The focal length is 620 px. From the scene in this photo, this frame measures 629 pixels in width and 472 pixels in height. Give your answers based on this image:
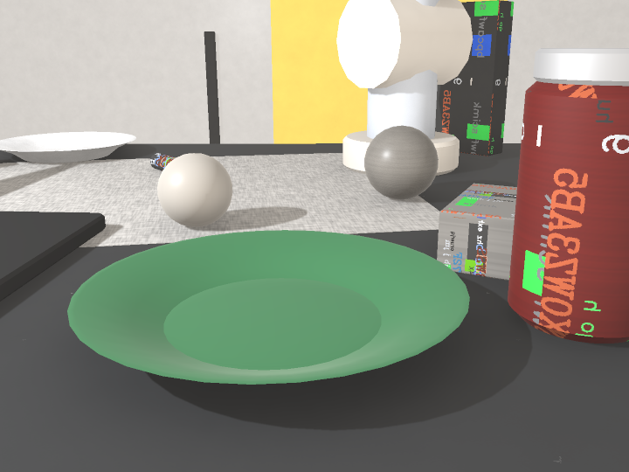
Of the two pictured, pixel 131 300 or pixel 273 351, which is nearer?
pixel 273 351

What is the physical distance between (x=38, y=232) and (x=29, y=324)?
0.426 feet

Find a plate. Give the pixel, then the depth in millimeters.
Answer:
(268,307), 327 millimeters

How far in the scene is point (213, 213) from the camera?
0.467 m

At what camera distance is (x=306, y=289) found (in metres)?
0.350

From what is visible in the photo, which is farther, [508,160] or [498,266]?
[508,160]

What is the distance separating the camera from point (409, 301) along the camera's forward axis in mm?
318

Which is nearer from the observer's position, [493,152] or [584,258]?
[584,258]

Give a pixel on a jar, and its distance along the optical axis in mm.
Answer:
(593,194), 270 mm

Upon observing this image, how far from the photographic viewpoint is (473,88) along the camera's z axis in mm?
782

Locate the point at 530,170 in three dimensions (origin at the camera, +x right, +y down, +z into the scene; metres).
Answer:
(0.102, -0.031, 0.292)

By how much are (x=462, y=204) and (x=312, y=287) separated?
11.4cm

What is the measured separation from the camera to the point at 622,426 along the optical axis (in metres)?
0.230

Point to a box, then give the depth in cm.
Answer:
[480, 82], 77.4 cm

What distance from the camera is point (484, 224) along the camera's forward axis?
0.370 metres

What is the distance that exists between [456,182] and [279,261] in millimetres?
318

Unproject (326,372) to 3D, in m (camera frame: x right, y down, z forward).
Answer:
(0.004, 0.051, 0.233)

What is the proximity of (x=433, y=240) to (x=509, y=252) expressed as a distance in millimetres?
87

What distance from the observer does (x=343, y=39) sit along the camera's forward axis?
0.680 metres

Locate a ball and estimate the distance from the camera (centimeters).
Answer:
[401, 163], 53.0 centimeters

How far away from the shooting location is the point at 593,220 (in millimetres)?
273
